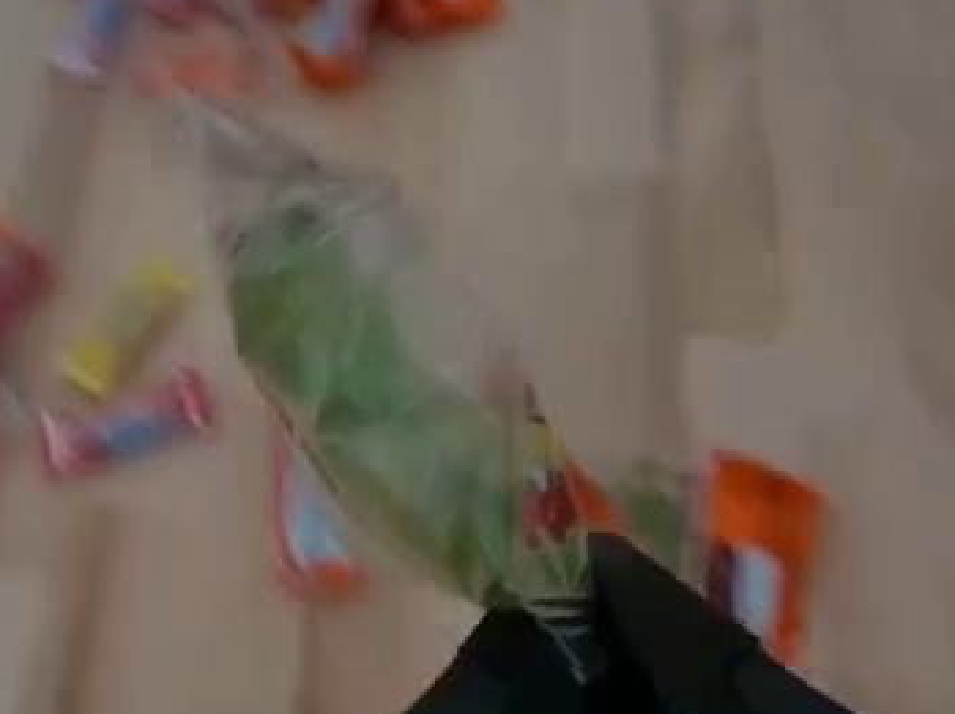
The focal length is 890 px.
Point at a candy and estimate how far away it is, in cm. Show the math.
Position in the image: (160, 417)
Edges: (44, 451), (205, 397)
Span in pixels = √((205 - 44)² + (451 - 397)²) = 170 px
Actual span ≈ 6.0 cm
Depth = focal length · actual span / span in pixels = 890 · 6.0 / 170 = 31.4 cm
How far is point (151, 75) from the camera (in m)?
0.393
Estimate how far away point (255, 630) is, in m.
0.307
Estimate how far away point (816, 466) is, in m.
0.337
